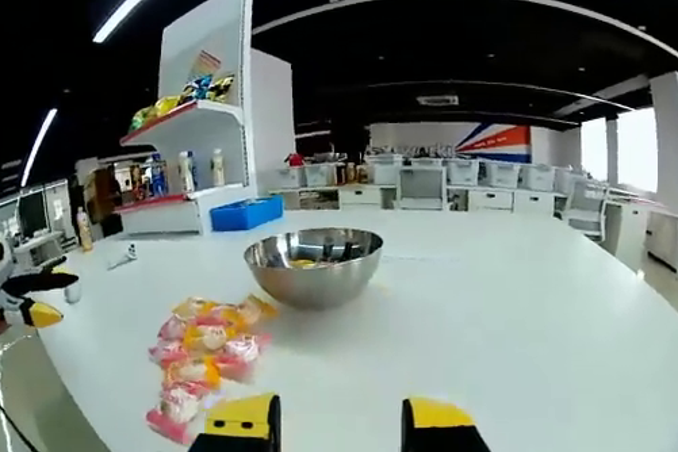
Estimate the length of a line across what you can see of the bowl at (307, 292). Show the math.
Actual size: about 16.2 cm
Opposite edges: (249, 268), (376, 268)
Apparent size = 376 - 249 = 127 px
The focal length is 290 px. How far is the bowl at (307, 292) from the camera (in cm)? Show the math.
Distance = focal length * actual size / apparent size = 290 * 16.2 / 127 = 37.0 cm
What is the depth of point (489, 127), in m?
5.270
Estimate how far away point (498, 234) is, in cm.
74.8
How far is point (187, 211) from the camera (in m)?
0.990
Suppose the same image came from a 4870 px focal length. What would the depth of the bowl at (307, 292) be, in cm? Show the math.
Distance = focal length * actual size / apparent size = 4870 * 16.2 / 127 = 621.2 cm
